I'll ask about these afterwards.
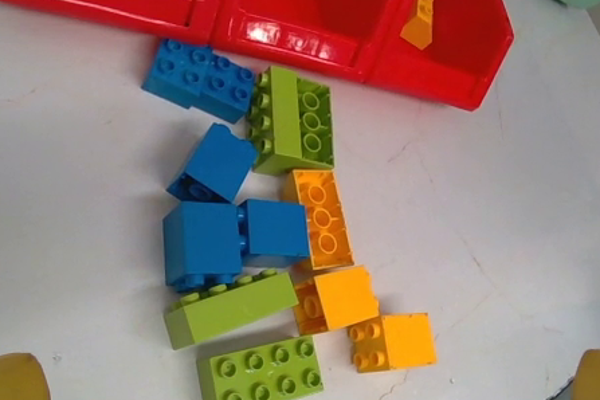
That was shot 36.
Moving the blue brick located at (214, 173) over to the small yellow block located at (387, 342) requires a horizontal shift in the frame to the right.
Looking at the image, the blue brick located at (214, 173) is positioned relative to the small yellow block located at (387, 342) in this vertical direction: up.
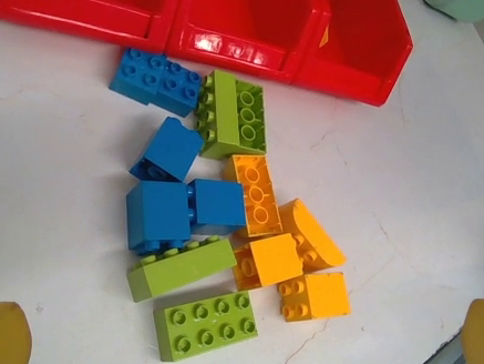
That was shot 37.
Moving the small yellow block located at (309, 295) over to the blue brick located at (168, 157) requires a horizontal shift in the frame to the left.
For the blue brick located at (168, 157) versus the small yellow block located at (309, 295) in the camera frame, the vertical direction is up.
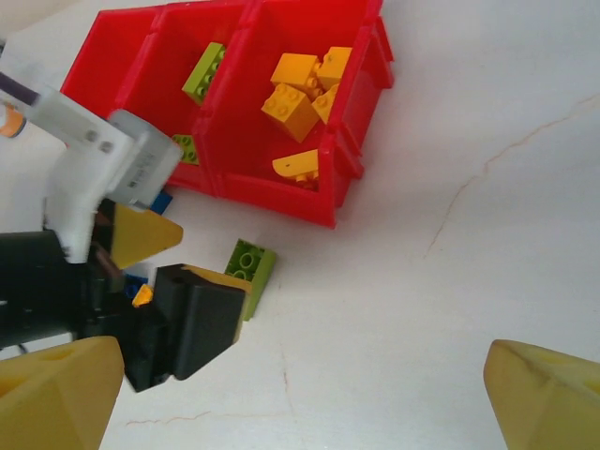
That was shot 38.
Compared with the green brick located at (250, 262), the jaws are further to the right in the image.
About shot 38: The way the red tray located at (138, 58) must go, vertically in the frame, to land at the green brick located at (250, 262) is down.
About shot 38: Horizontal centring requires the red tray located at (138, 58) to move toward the right.
